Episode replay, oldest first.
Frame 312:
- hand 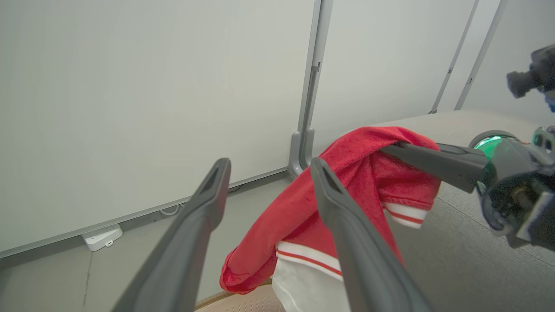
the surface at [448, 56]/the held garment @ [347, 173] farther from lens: the surface at [448, 56]
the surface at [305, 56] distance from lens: 0.72 m
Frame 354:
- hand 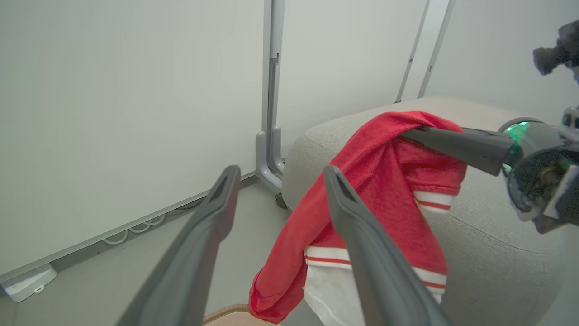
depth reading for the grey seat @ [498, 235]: 0.31 m
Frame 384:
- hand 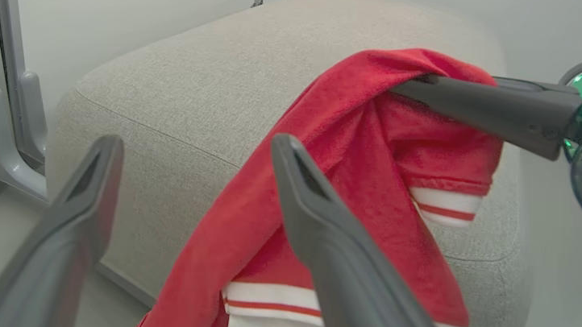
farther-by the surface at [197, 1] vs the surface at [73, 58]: 0.37 m
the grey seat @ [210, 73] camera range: 0.48 m
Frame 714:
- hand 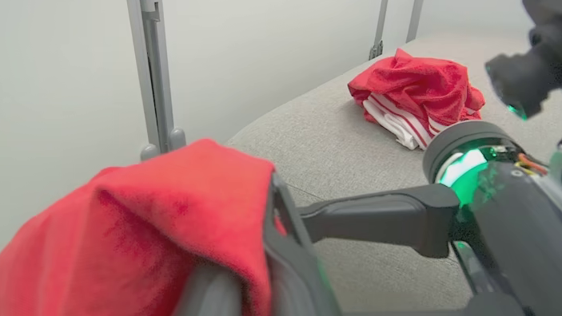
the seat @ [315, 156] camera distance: 0.53 m
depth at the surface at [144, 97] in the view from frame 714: 0.73 m
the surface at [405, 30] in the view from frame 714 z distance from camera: 1.54 m
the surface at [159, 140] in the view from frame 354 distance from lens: 0.58 m
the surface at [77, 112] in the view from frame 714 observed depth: 0.62 m
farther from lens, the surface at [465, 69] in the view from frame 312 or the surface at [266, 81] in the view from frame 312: the surface at [465, 69] in the view from frame 312
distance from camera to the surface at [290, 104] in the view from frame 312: 0.78 m
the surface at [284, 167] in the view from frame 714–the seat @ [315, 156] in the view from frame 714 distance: 0.05 m
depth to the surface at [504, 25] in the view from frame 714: 1.29 m
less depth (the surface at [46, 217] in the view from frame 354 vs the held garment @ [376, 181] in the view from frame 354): the held garment @ [376, 181] in the view from frame 354
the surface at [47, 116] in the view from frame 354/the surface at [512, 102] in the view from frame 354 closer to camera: the surface at [47, 116] in the view from frame 354
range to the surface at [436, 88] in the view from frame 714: 0.49 m
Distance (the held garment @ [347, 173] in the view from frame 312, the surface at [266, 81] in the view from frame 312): 0.56 m
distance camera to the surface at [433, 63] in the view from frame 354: 1.30 m
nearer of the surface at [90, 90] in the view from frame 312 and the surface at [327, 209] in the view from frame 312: the surface at [327, 209] in the view from frame 312
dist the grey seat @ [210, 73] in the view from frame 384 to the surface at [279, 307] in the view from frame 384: 0.33 m
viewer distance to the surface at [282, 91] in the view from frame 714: 1.15 m
